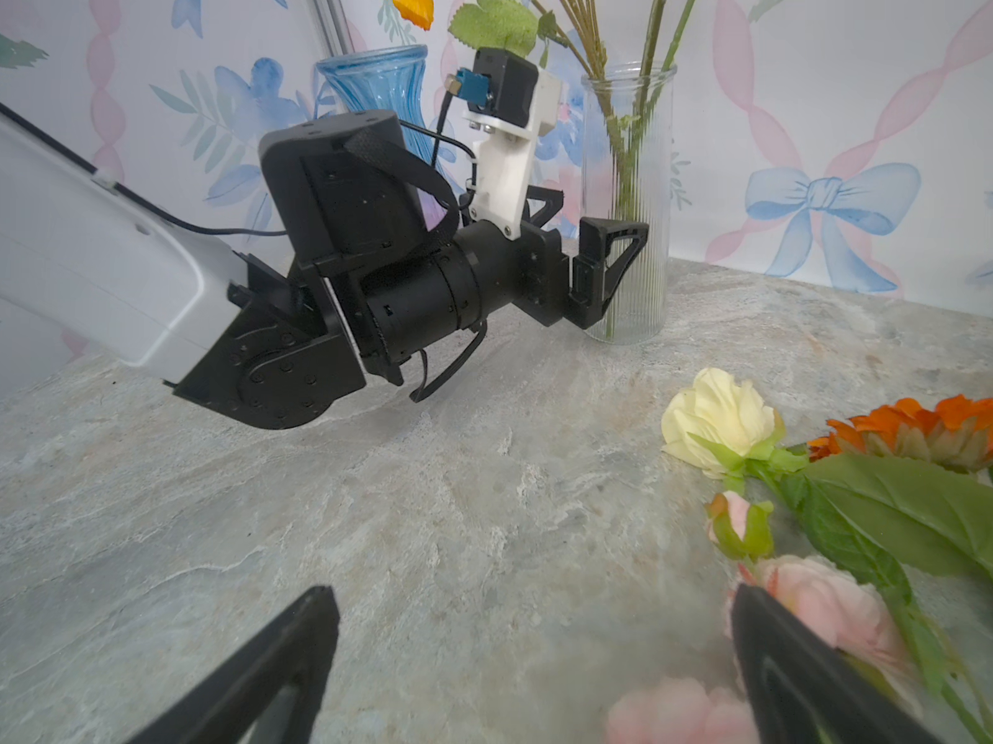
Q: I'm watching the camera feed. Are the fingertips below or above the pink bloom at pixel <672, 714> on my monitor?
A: above
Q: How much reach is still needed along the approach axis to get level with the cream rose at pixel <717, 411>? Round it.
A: 0.16 m
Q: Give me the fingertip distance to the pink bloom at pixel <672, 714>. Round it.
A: 0.11 m
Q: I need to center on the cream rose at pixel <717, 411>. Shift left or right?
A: right
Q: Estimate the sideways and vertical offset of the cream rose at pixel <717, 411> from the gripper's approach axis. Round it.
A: right: 0.12 m; down: 0.05 m
